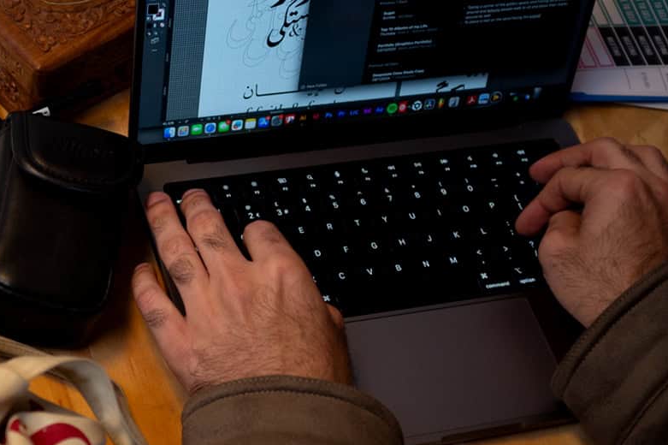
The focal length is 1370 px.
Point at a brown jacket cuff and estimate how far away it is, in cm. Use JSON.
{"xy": [289, 427], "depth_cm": 79.3}
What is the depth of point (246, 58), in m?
0.902
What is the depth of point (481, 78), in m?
0.973
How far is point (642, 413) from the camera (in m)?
0.849
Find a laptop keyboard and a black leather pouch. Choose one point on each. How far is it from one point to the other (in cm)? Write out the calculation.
Laptop keyboard: at (396, 222), depth ~ 94.4 cm
Black leather pouch: at (53, 229), depth ~ 84.7 cm
Offset across the image ~ 22.9 cm
Depth offset = 94.4 - 84.7 = 9.7 cm
Straight-line distance = sqrt(offset across the image**2 + depth offset**2) = sqrt(22.9**2 + 9.7**2) = 24.9 cm
